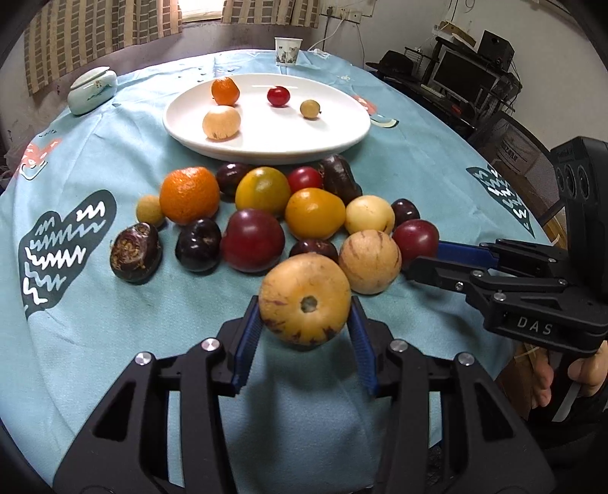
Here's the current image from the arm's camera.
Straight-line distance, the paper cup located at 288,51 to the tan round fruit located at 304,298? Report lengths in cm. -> 61.8 cm.
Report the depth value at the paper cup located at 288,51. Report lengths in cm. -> 45.0 cm.
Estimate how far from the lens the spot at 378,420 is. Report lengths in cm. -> 10.0 cm.
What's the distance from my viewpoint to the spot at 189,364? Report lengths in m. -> 0.063 m.
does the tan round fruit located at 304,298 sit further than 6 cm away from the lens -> Yes.
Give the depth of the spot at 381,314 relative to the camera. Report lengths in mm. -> 143 mm.
